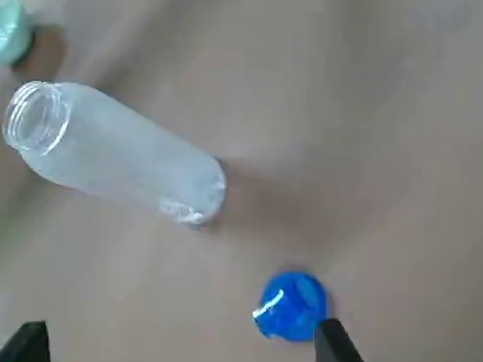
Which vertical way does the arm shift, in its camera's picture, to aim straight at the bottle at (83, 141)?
Up, in its own frame.
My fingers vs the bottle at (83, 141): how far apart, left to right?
Roughly 9.4 centimetres to the left.
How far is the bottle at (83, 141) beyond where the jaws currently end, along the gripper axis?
Approx. 21.2 centimetres.
